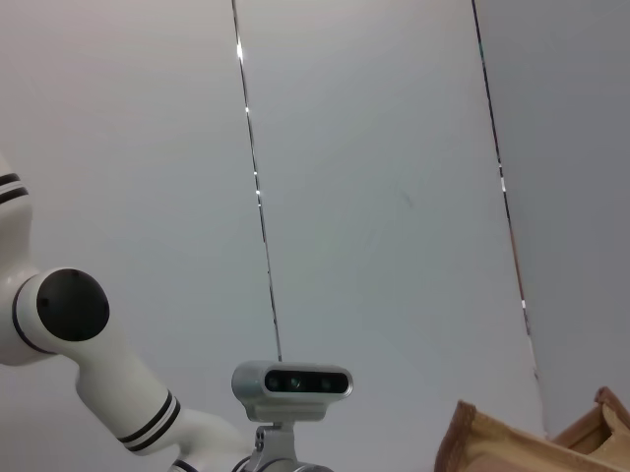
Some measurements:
Can you tell how far the surface at (130, 415) is from the camera in centimetres?
48.1
Tell me how far into the scene the surface at (537, 64) sits, measured from the camera. I need it in centimetres.
81.4
depth from camera for the surface at (500, 329)
I need it in centimetres.
92.0
Camera distance of the surface at (482, 183) in centimetres?
92.8
Depth to the surface at (303, 272), please. I need it in centimetres.
84.4
Find the distance between the surface at (130, 415) and the surface at (482, 183). I need it in centimetres.
64.3
